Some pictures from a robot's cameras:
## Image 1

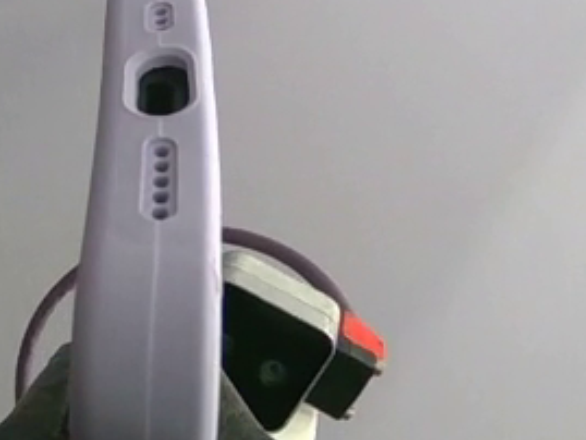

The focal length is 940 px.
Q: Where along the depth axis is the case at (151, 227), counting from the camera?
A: 8.9 centimetres.
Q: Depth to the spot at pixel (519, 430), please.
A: 74.9 centimetres.
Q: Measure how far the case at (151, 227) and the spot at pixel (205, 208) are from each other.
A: 0.6 centimetres.
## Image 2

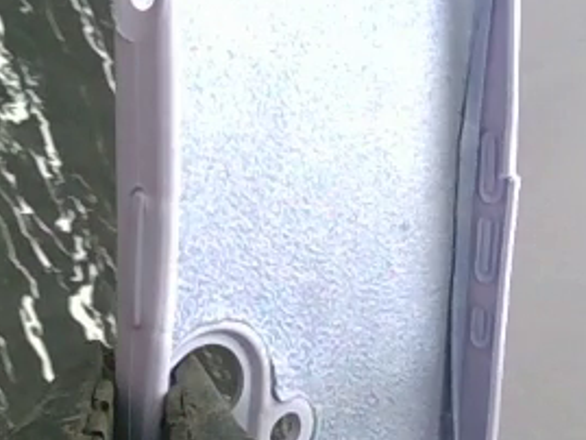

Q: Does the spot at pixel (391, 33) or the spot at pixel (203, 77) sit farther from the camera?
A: The spot at pixel (391, 33).
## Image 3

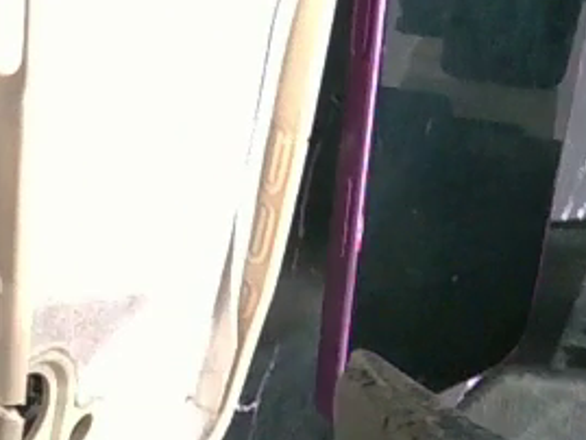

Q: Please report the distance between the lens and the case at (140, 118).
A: 13.1 centimetres.
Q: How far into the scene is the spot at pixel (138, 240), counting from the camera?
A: 14.2 centimetres.
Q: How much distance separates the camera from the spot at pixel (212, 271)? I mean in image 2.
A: 14.2 centimetres.
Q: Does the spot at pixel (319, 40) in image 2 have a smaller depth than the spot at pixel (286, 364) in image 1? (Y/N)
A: Y.
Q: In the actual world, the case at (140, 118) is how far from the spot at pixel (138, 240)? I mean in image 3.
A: 2.0 centimetres.
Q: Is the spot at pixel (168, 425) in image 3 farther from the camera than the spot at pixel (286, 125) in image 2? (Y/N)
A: Y.
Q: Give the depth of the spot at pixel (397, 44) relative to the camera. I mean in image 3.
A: 19.7 centimetres.
